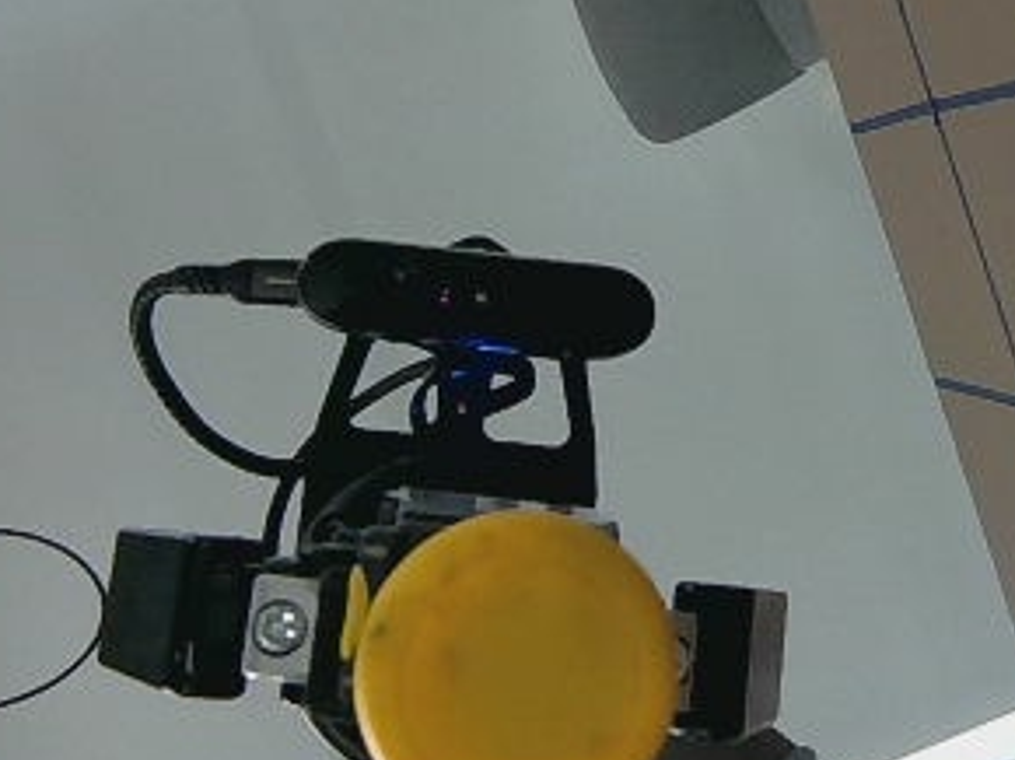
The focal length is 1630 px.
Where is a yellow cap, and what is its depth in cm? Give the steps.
Position in the image: (519, 656)
Edge pixels: (355, 675), (677, 675)
Span in pixels = 677 - 355 = 322 px
Physical span ≈ 3.9 cm
Distance from the camera = focal length * physical span / span in pixels = 1630 * 3.9 / 322 = 19.7 cm
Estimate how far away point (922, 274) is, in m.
1.396
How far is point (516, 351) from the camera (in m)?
0.399
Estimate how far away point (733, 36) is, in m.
2.274
